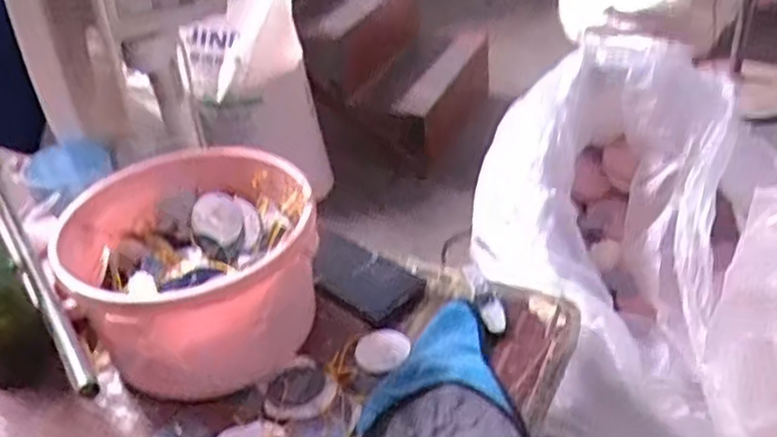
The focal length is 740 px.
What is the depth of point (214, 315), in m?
0.63
